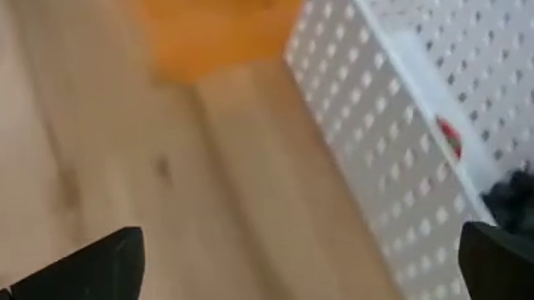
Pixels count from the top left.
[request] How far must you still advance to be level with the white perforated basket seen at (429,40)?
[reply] 0.358 m
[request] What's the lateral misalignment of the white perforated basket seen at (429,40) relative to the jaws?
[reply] right: 0.137 m
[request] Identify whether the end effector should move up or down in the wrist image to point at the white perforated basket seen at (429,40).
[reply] up
